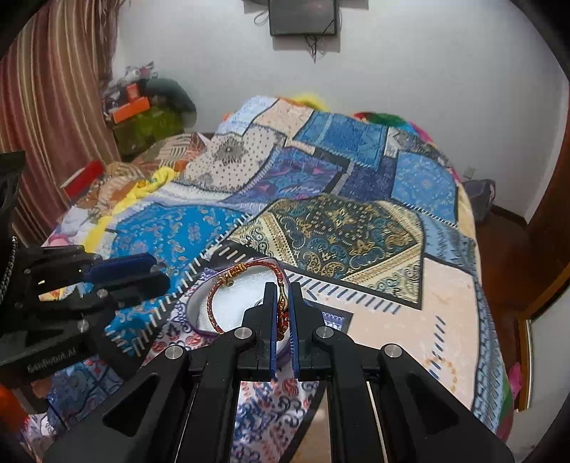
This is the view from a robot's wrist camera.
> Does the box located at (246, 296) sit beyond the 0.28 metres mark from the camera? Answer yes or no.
no
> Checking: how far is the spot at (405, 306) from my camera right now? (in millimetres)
196 millimetres
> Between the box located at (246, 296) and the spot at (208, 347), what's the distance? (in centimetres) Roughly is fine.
12 centimetres
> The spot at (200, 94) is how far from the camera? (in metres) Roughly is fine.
1.38 metres
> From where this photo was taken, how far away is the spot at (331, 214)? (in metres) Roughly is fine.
0.28 metres
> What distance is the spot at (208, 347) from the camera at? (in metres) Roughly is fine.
0.07 metres
